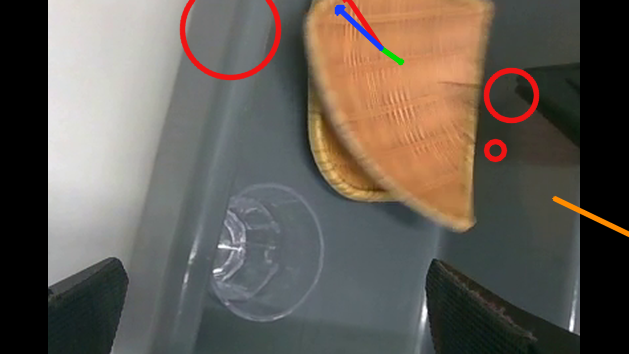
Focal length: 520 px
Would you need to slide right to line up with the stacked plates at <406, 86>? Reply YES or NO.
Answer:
YES
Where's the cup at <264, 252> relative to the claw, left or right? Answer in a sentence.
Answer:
For the cup at <264, 252>, it's left.
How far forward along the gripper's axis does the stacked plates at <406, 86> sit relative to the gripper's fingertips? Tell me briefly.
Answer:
Around 31 cm to go.
